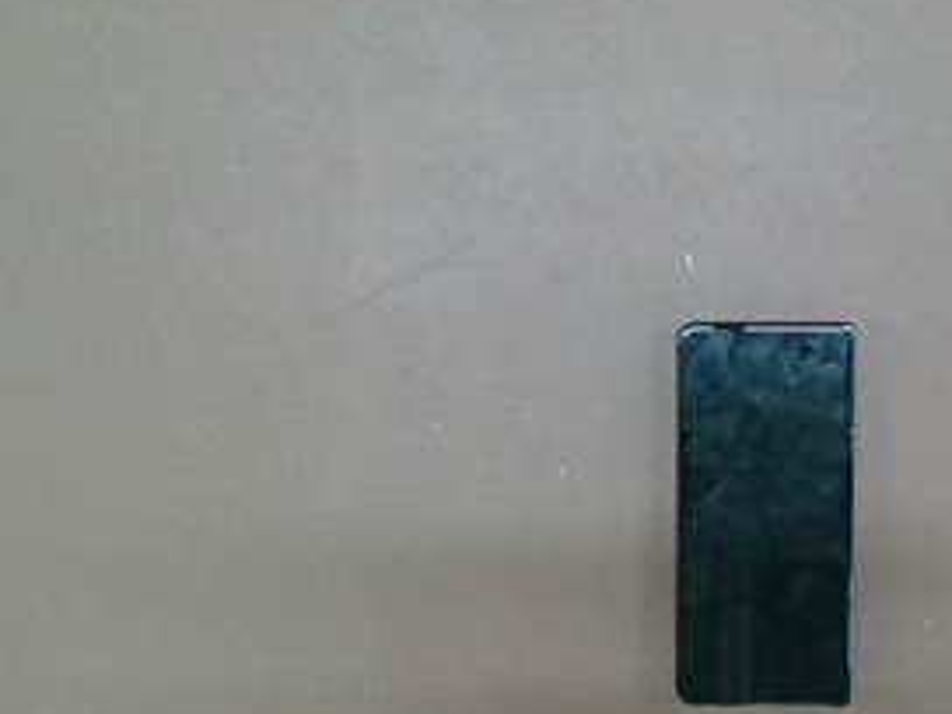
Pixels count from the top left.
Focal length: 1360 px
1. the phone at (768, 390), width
7.0 cm
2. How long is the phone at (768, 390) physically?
15.6 cm
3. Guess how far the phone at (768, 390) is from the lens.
55.0 cm
